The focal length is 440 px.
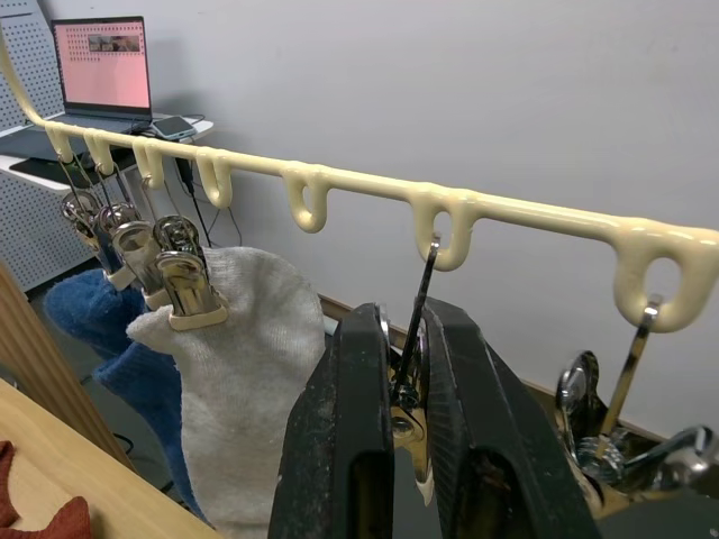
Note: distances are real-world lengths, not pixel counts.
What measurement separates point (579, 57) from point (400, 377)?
2.433 ft

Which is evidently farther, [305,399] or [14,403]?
[14,403]

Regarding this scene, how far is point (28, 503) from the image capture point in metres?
0.307

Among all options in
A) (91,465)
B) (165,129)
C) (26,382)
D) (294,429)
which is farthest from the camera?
(165,129)

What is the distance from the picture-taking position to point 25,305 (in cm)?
46.9

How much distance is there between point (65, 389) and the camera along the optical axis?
562 mm

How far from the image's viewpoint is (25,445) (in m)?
0.344

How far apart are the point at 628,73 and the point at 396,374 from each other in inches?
29.09

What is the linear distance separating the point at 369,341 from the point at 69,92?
1.438 meters

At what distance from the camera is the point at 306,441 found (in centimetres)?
6.3

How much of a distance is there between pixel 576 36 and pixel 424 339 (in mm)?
741

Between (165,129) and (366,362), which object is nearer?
(366,362)

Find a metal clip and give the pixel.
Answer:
(410, 432)

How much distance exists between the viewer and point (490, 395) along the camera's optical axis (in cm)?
6.8

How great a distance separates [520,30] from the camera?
2.288 ft

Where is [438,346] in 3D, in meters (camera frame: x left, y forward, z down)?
(-0.014, 0.081, 0.015)

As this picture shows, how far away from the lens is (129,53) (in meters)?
1.052

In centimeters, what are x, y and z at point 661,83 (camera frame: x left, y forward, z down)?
(-43.5, 63.6, -26.3)
